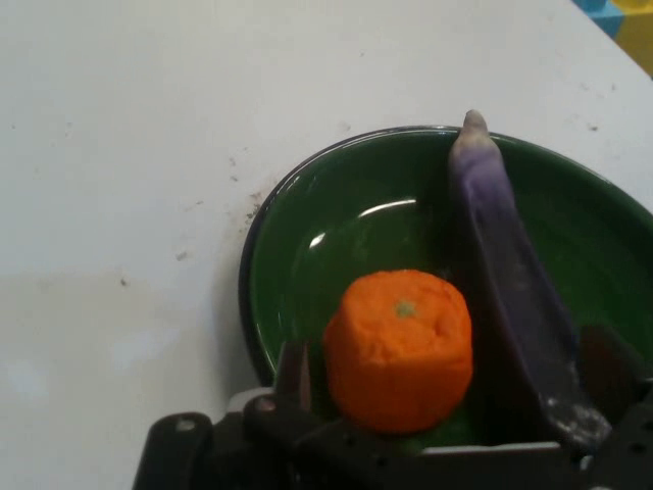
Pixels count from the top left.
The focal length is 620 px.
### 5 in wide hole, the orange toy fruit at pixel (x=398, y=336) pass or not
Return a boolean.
true

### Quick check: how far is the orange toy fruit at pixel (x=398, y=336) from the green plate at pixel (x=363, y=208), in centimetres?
I get 11.6 cm.

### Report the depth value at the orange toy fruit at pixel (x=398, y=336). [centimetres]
Roughly 24.0 cm.

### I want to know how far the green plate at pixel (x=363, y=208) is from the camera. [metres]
It's 0.341 m away.

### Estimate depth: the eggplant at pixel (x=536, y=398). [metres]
Depth: 0.244 m.

